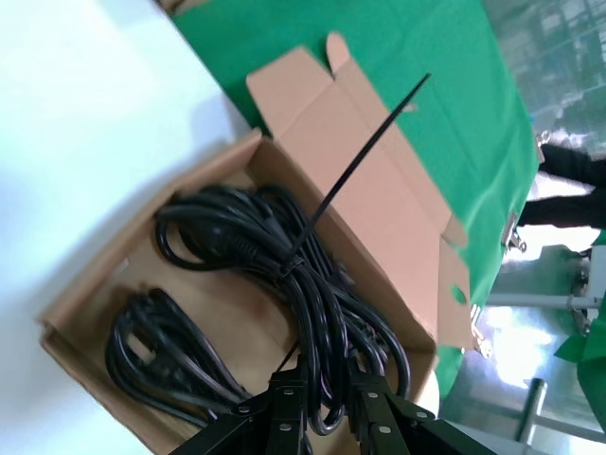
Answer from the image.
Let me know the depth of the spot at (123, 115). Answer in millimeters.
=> 262 mm or so.
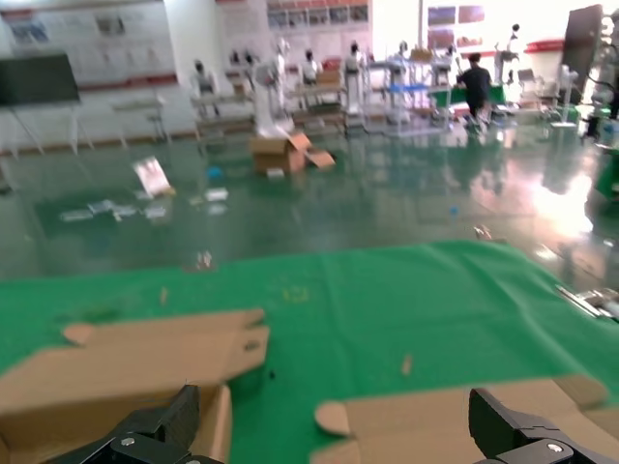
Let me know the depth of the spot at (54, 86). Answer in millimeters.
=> 5676 mm or so.
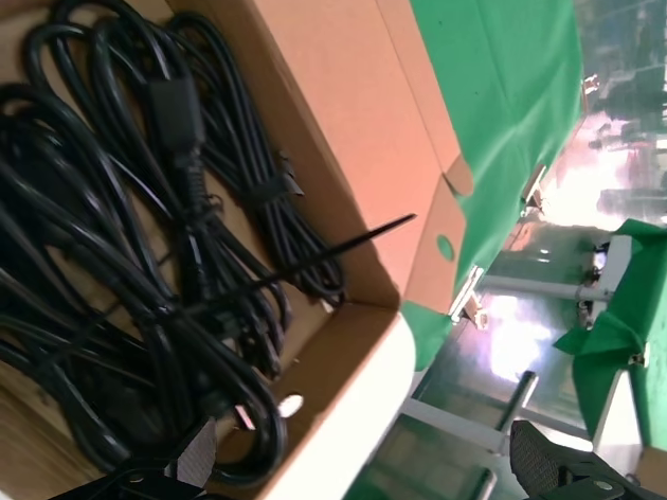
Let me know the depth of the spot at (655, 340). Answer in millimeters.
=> 1218 mm or so.
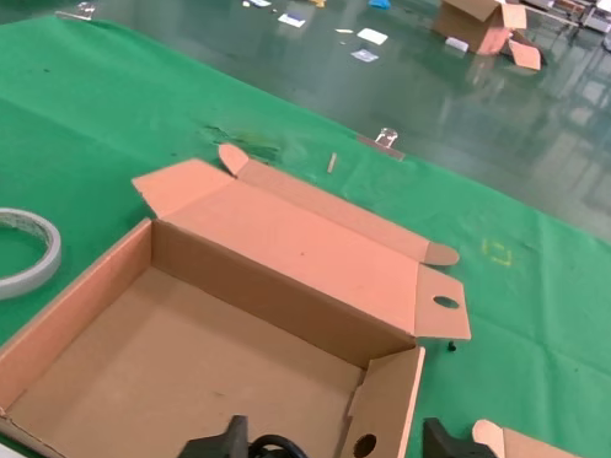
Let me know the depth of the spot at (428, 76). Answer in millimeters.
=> 3590 mm or so.
